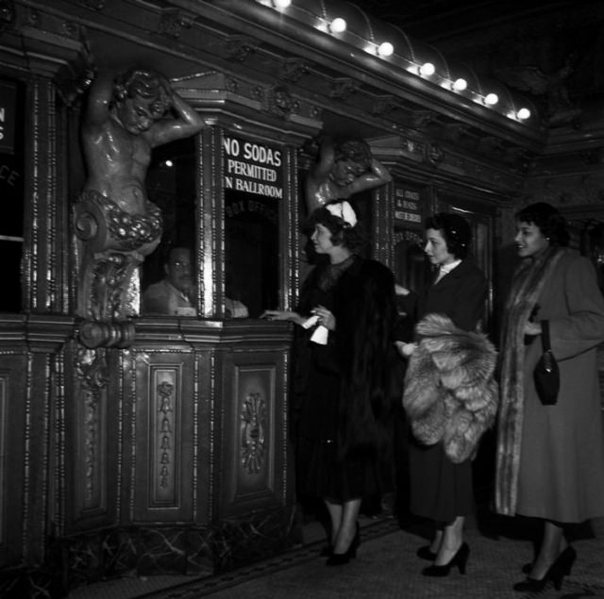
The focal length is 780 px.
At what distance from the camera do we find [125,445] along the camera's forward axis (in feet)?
13.9

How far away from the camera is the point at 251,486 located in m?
4.51

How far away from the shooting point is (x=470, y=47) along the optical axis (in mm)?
8266

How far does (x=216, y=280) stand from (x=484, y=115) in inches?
115

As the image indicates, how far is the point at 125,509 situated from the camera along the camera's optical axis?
166 inches

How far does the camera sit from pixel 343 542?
428 cm

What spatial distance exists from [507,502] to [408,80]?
2.80 meters

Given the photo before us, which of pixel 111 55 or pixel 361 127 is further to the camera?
pixel 361 127

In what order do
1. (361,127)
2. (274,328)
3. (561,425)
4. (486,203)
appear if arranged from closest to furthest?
(561,425), (274,328), (361,127), (486,203)

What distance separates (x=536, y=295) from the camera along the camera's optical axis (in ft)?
13.1

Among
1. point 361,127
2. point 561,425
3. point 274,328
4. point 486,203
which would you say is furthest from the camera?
point 486,203

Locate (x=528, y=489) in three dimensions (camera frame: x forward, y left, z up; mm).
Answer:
(3936, -1143, -959)

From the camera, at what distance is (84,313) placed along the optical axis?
402 centimetres

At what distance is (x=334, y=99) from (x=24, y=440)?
2.88m

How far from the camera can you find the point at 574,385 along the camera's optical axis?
3912mm

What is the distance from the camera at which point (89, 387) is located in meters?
4.00

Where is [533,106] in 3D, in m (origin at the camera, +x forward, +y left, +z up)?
(6.81, -2.03, 1.69)

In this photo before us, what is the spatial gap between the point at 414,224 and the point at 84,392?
314cm

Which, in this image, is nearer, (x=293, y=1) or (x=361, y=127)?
(x=293, y=1)

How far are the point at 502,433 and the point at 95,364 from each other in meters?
2.14

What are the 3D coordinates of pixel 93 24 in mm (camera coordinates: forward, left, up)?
(3689, 986, 1302)

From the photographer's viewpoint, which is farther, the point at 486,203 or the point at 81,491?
the point at 486,203

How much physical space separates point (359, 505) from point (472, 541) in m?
0.92
